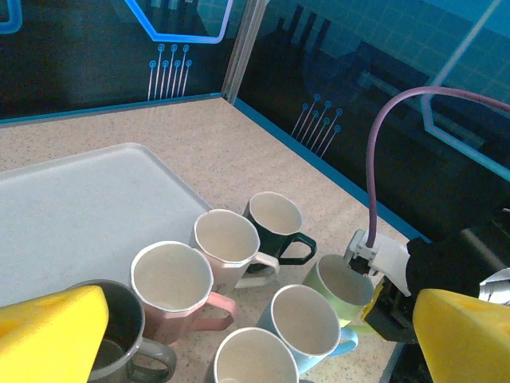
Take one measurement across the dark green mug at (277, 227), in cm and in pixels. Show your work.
Physical span ≈ 11.8 cm
Edges: (260, 192), (296, 264)
Span in pixels = √((296 − 260)² + (264 − 192)²) = 80 px
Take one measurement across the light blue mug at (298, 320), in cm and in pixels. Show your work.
Physical span ≈ 8.3 cm
Edges: (275, 294), (330, 356)
Span in pixels = √((330 − 275)² + (356 − 294)²) = 83 px
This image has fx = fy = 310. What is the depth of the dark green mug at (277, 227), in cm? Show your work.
Depth = focal length × physical span / span in pixels = 310 × 11.8 / 80 = 45.7 cm
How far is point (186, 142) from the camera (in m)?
0.691
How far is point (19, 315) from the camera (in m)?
0.072
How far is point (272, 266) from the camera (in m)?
0.381
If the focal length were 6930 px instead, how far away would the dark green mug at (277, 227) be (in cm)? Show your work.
Depth = focal length × physical span / span in pixels = 6930 × 11.8 / 80 = 1022.2 cm
